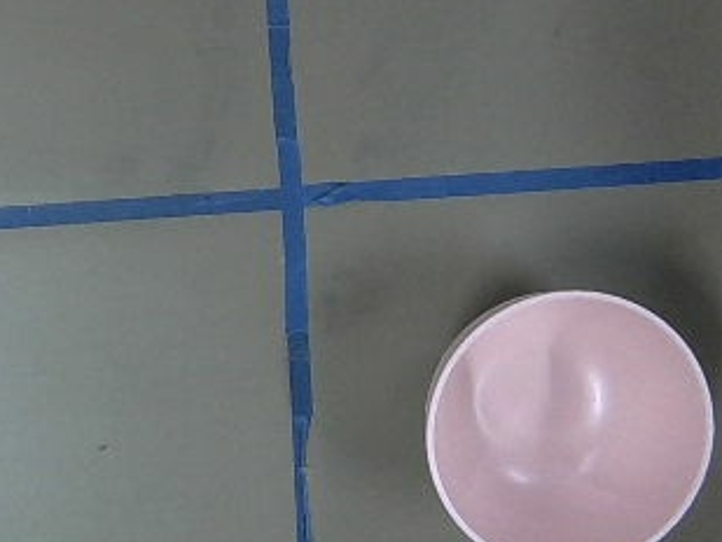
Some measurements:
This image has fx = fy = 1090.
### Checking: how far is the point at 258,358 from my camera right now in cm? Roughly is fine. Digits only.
49

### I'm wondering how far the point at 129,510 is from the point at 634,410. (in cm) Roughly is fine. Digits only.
23

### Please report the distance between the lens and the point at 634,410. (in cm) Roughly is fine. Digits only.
51

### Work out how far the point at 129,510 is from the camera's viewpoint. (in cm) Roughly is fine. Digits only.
50

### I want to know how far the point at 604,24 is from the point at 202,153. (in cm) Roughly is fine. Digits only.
19

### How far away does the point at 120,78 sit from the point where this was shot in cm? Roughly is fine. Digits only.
46

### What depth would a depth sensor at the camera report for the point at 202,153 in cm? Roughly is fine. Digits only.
48

